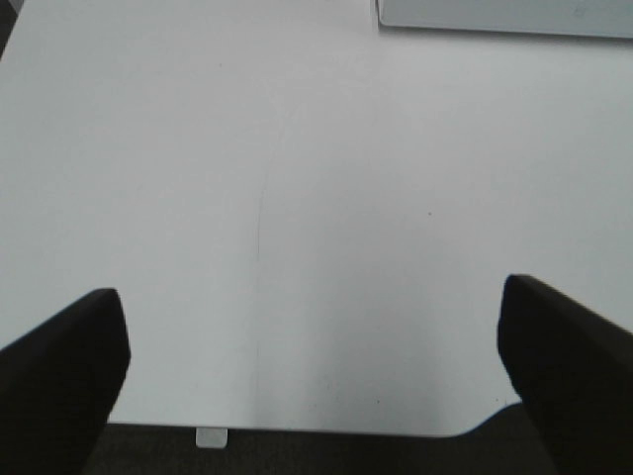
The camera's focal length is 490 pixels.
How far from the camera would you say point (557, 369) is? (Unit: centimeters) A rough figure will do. 10 centimeters
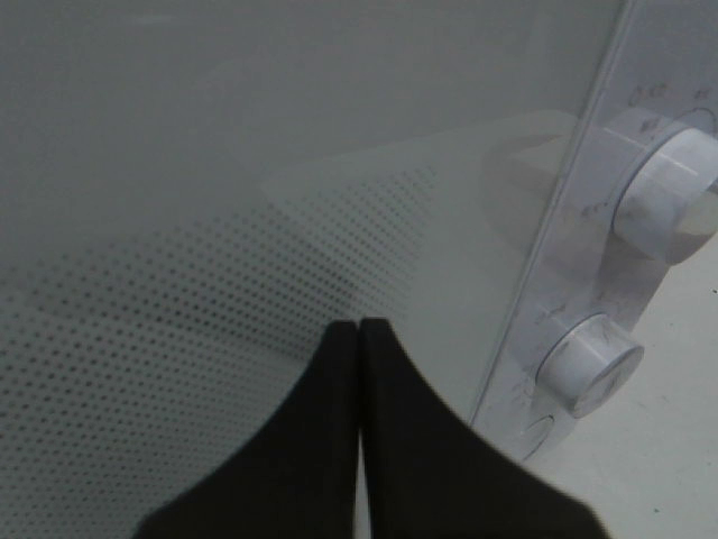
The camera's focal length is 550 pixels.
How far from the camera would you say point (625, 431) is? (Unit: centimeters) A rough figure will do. 32 centimeters
